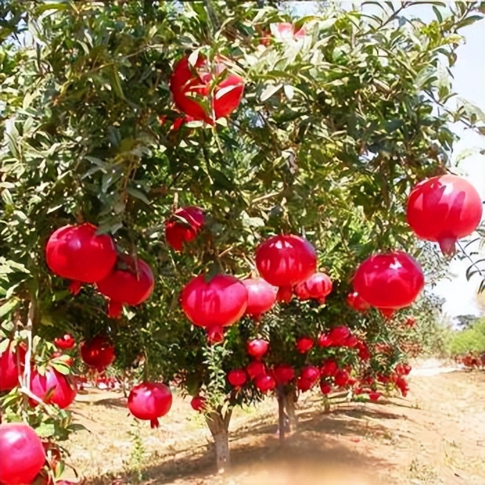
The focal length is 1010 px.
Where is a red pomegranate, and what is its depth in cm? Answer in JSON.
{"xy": [444, 210], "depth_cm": 146.0}
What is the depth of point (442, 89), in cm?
145.6
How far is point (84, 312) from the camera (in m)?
1.81
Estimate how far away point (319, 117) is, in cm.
152.6
